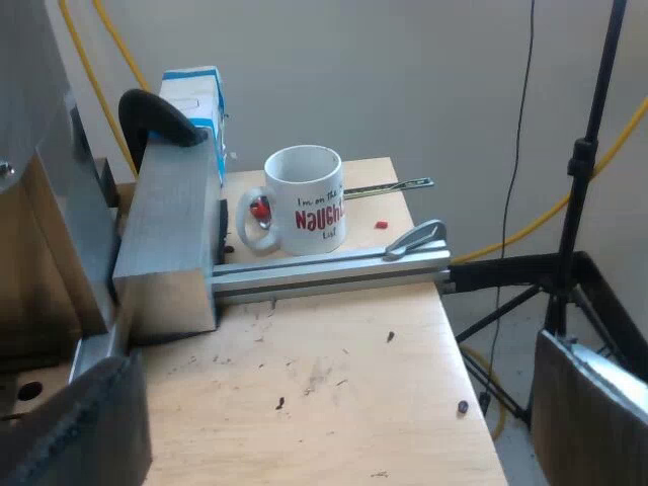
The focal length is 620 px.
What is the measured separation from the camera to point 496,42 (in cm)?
118.3

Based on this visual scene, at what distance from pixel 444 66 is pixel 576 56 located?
0.265 meters

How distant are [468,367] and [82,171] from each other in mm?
1035

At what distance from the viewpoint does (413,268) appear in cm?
61.7

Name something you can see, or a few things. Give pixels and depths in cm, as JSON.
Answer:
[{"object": "aluminium block", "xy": [172, 233], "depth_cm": 58.5}, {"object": "black clamp", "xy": [162, 116], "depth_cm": 72.6}, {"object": "stand", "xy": [576, 203], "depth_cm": 98.9}, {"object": "rail", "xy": [324, 268], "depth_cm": 60.8}, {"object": "white mug", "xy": [304, 197], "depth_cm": 62.4}]

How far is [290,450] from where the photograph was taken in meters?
0.481

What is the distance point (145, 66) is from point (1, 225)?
0.792 m

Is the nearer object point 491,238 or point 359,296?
point 359,296

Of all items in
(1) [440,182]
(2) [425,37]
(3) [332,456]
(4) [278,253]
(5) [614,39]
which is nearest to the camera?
(3) [332,456]

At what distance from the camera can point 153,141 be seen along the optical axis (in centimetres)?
74.5

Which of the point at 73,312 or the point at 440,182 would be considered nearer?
the point at 73,312

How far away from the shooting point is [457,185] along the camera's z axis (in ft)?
4.598

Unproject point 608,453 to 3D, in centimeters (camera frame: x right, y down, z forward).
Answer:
(3.7, 2.7, 8.4)

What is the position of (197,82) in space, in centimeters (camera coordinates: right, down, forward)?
(-19.1, -24.3, 88.0)

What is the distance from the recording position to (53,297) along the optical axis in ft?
1.633

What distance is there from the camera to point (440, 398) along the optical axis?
51.0cm

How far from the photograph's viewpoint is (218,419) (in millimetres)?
509

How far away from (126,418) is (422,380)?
1.493 ft
